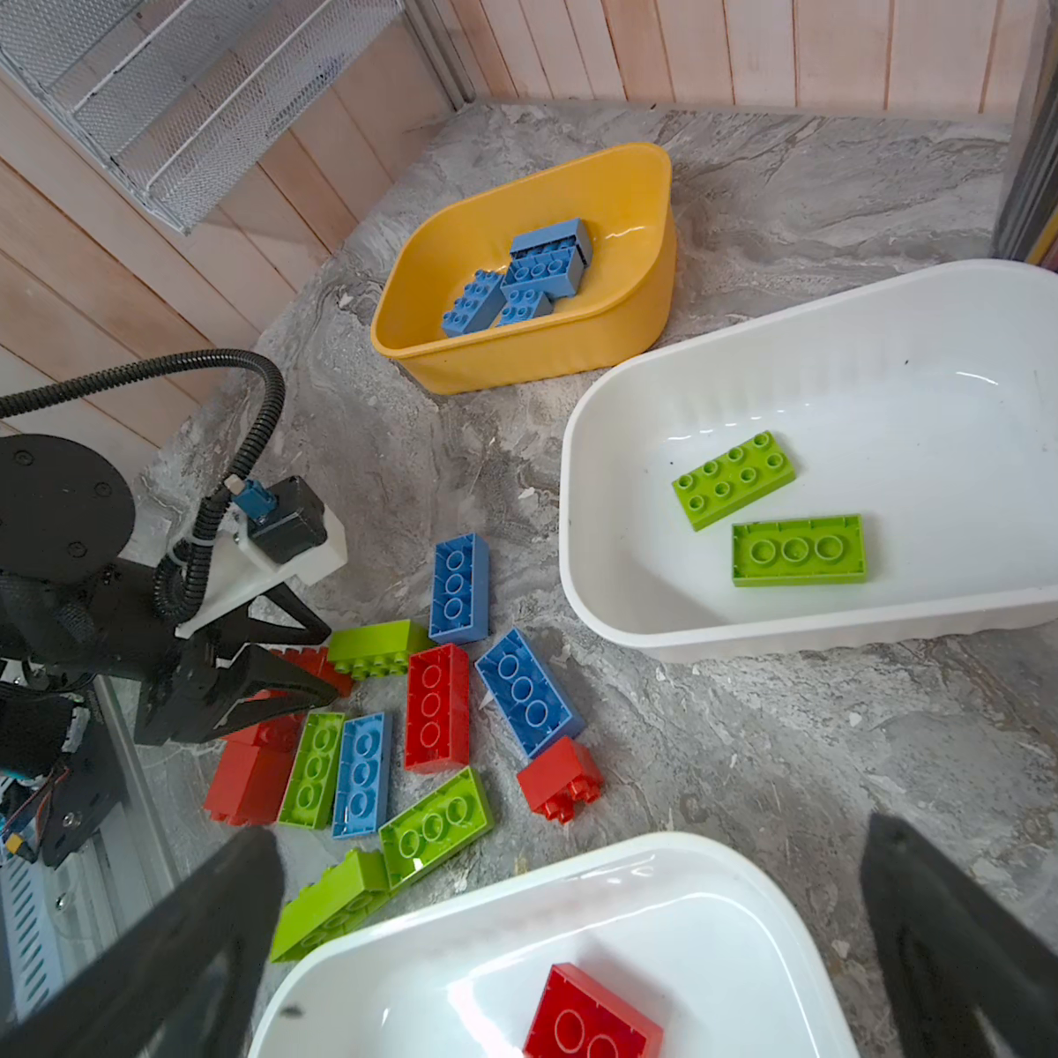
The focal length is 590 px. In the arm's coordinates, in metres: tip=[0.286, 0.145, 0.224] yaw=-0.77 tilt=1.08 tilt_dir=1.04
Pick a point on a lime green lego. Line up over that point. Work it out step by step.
Lime green lego: at (747, 472)
Going straight down, the gripper lands at: (745, 893)
Error right in the picture ≈ 0.034 m
Error up in the picture ≈ 0.195 m
Picture right, in the arm's axes = (cos(yaw), sin(yaw)) = (cos(-0.77), sin(-0.77)) = (0.718, -0.696)
Picture up, in the arm's axes = (-sin(yaw), cos(yaw)) = (0.696, 0.718)
Move = error right · picture right + error up · picture up = 0.034 · (0.718, -0.696) + 0.195 · (0.696, 0.718) = (0.160, 0.116) m
New position = tip + move = (0.286, 0.145) + (0.160, 0.116) = (0.446, 0.261) m
Distance to move = √(0.160² + 0.116²) = 0.198 m
Lined up before the move (within 0.02 m)? 0.198 ≥ 0.02, so no
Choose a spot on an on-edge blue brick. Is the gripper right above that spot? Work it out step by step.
On-edge blue brick: at (458, 556)
Going straight down, the gripper lands at: (745, 893)
Error right in the picture ≈ -0.155 m
Error up in the picture ≈ 0.183 m
Picture right, in the arm's axes = (cos(yaw), sin(yaw)) = (cos(-0.77), sin(-0.77)) = (0.718, -0.696)
Picture up, in the arm's axes = (-sin(yaw), cos(yaw)) = (0.696, 0.718)
Move = error right · picture right + error up · picture up = -0.155 · (0.718, -0.696) + 0.183 · (0.696, 0.718) = (0.016, 0.239) m
New position = tip + move = (0.286, 0.145) + (0.016, 0.239) = (0.302, 0.384) m
Distance to move = √(0.016² + 0.239²) = 0.240 m
Lined up (within 0.02 m)? 0.240 ≥ 0.02, so no
